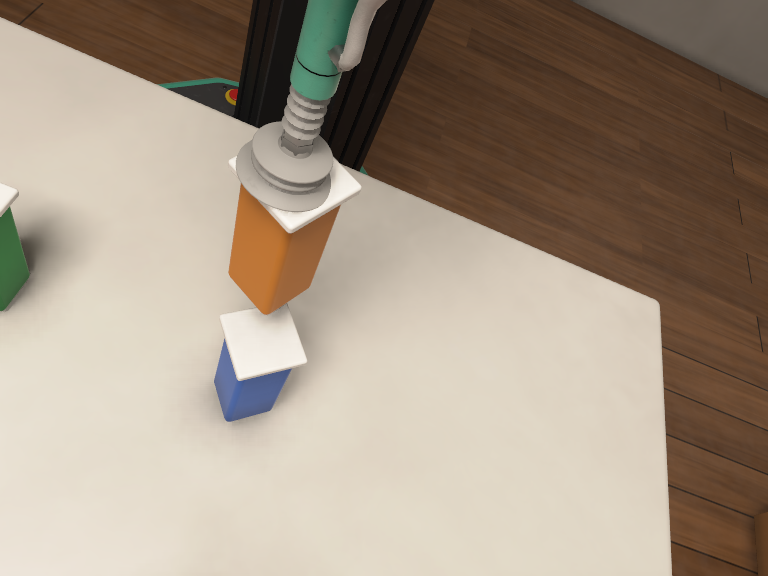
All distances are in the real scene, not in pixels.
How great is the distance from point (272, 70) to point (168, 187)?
0.558 metres

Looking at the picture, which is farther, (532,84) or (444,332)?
(532,84)

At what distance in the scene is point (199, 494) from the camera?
40.2 centimetres

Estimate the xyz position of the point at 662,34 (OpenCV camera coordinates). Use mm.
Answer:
(1169, -1064, 2520)

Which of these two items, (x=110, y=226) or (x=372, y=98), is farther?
(x=372, y=98)

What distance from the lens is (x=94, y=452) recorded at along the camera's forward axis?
39.4 cm

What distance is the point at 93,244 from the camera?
468 mm

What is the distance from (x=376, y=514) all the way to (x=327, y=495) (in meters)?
0.038

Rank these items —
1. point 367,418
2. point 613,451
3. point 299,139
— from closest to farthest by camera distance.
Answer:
point 299,139
point 367,418
point 613,451

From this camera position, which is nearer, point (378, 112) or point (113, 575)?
point (113, 575)

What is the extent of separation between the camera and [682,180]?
2.086 metres

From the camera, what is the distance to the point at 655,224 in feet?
6.260

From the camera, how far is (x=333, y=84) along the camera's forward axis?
0.221 metres

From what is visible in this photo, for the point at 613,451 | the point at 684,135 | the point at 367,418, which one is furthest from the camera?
the point at 684,135

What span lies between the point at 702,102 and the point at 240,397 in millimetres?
2584

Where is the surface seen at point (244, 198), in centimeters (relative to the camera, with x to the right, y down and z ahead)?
(-6.5, -4.1, 27.8)

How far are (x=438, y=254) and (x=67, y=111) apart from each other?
0.355 m

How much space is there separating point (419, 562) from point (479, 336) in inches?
7.94

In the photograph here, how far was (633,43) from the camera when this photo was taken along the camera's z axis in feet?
8.151

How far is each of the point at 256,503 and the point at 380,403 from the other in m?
0.122

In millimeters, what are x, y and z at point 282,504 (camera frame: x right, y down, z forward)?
(-70, 150, 416)

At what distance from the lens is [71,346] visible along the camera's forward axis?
0.424 meters

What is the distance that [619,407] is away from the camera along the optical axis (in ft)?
1.824
